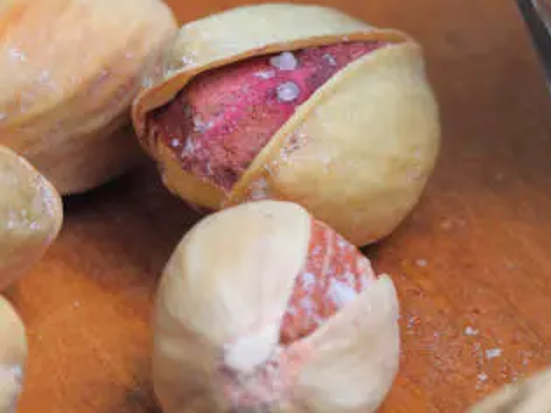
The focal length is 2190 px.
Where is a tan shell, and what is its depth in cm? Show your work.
Position in the image: (326, 133)
Edge pixels: (161, 63), (431, 165)
Span in pixels = sqrt((431 - 161)^2 + (165 - 63)^2) = 289 px
True span ≈ 1.7 cm
Distance from the camera = focal length * true span / span in pixels = 2190 * 1.7 / 289 = 12.9 cm
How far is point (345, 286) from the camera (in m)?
0.12
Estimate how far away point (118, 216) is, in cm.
13.6
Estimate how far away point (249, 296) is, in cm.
11.5
